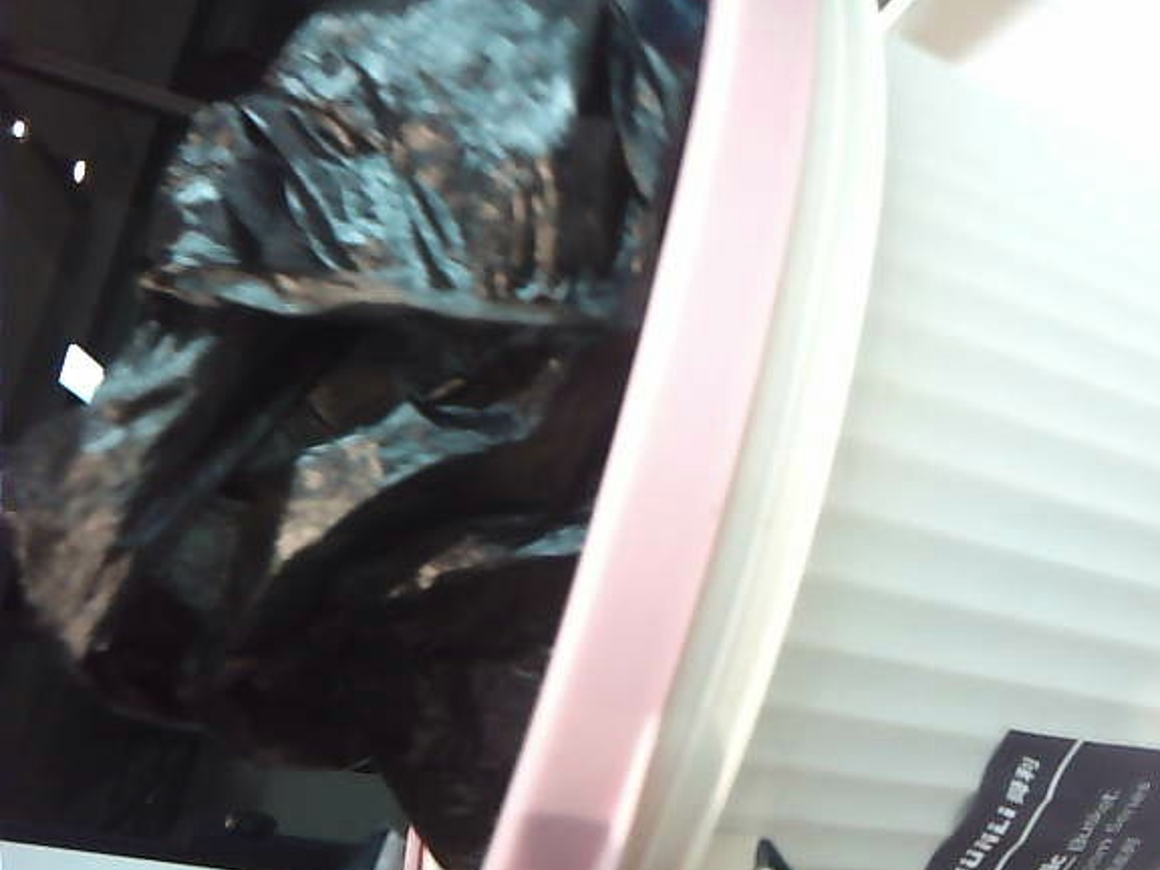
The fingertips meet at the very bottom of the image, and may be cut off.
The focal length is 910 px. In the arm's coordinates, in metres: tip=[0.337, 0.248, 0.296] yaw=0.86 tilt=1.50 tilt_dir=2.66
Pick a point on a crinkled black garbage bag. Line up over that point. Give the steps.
Crinkled black garbage bag: at (341, 341)
Spot straight below the gripper: (689, 854)
Offset right in the picture ≈ 0.001 m
Offset up in the picture ≈ 0.066 m
Picture right, in the arm's axes = (cos(yaw), sin(yaw)) = (cos(0.86), sin(0.86)) = (0.652, 0.758)
Picture up, in the arm's axes = (-sin(yaw), cos(yaw)) = (-0.758, 0.652)
Move = offset right × picture right + offset up × picture up = 0.001 × (0.652, 0.758) + 0.066 × (-0.758, 0.652) = (-0.049, 0.044) m
Target = tip + move = (0.337, 0.248) + (-0.049, 0.044) = (0.288, 0.292) m
Length of the move = √((-0.049)² + 0.044²) = 0.066 m
Lined up before moving (within 0.02 m)? 0.066 ≥ 0.02, so no
